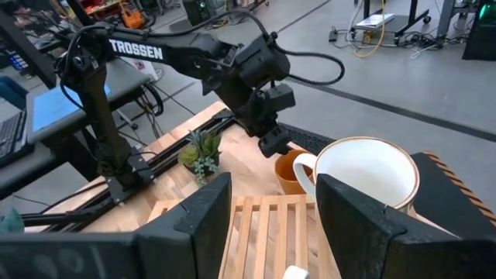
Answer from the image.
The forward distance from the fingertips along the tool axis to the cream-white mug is 11.8 cm.
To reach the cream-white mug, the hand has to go right.
